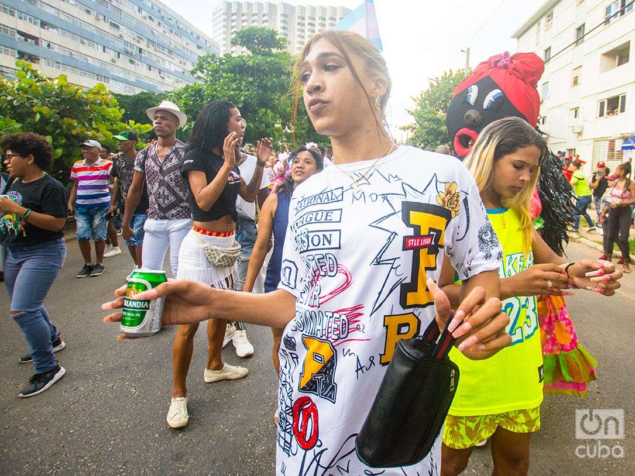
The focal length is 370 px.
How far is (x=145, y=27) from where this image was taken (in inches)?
2468

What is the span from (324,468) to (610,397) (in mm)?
2992

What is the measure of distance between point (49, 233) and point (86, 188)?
326 centimetres

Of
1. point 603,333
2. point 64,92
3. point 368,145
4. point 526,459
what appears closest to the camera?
point 368,145

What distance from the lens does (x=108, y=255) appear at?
7.08 meters

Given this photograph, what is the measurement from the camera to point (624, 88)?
18.6m

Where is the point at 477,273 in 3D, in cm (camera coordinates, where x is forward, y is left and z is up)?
(116, -49, -11)

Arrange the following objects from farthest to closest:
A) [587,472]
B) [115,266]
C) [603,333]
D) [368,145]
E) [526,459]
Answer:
[115,266] → [603,333] → [587,472] → [526,459] → [368,145]

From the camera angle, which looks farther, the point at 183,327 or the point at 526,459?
the point at 183,327

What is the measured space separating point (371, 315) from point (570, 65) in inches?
1171

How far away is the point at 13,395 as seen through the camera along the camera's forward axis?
114 inches

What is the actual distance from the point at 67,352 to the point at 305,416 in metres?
3.43

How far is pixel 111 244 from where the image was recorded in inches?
303

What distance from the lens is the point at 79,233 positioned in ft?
19.2

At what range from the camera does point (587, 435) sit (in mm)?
2570

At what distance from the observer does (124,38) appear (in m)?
56.3

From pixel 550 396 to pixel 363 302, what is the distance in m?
2.86

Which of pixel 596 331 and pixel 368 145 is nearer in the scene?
pixel 368 145

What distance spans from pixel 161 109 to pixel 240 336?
7.75 feet

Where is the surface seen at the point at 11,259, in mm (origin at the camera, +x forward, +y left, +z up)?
(3061, 2551, -184)

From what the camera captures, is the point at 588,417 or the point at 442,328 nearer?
the point at 442,328

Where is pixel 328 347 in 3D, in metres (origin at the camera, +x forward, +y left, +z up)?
(1.11, -0.03, -0.33)

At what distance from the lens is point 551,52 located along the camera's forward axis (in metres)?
27.5
